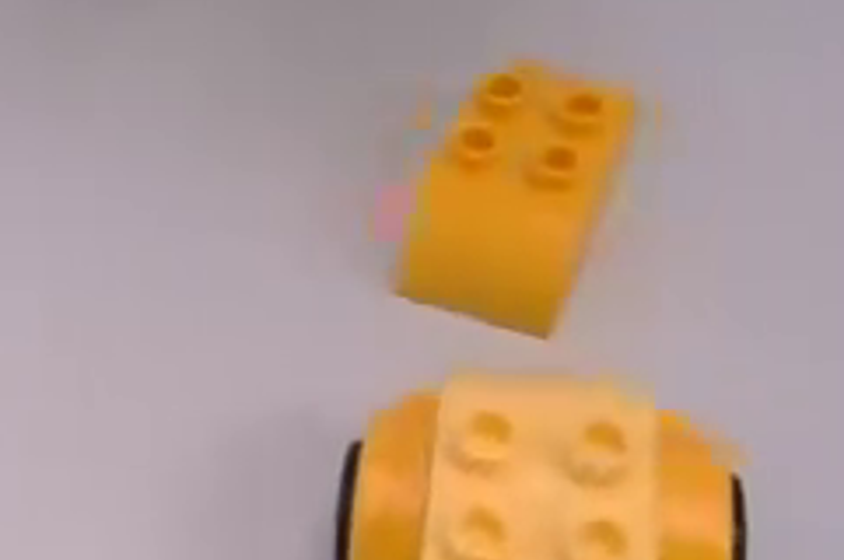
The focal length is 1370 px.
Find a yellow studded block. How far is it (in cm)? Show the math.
Position in the image: (513, 187)
Endpoints: (467, 311), (555, 75)
Apparent size = sqrt((555 - 467)**2 + (311 - 75)**2) = 252 px
True size ~ 5.2 cm
Distance = focal length * true size / apparent size = 1370 * 5.2 / 252 = 28.3 cm
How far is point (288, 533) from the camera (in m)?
0.239
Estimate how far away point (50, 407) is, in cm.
26.3
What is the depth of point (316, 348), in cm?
26.5
